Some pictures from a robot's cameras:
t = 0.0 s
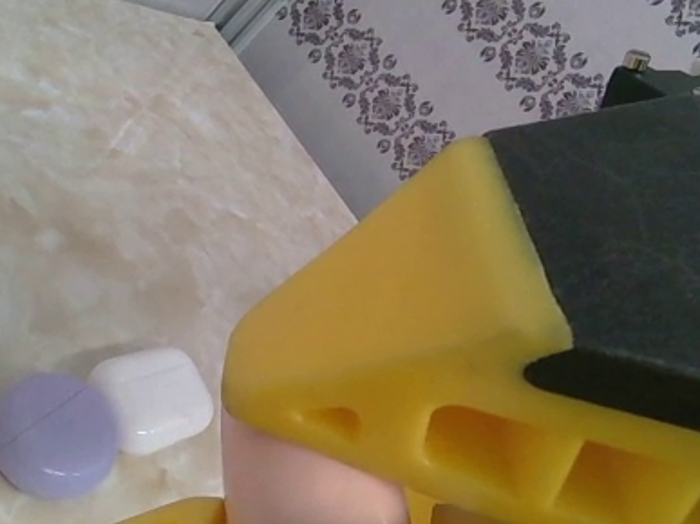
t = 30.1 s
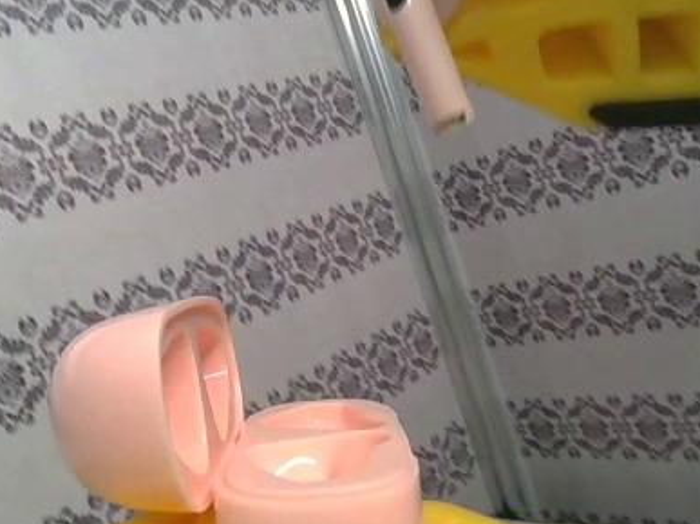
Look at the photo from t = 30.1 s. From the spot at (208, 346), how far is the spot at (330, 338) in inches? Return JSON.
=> {"value_in": 23.6}
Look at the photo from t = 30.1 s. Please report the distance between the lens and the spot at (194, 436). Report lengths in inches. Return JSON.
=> {"value_in": 2.8}
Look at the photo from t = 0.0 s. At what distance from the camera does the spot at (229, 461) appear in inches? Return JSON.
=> {"value_in": 3.1}
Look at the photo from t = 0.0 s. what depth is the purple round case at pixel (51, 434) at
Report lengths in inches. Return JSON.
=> {"value_in": 9.9}
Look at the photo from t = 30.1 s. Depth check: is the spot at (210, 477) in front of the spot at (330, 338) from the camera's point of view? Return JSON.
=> {"value": true}
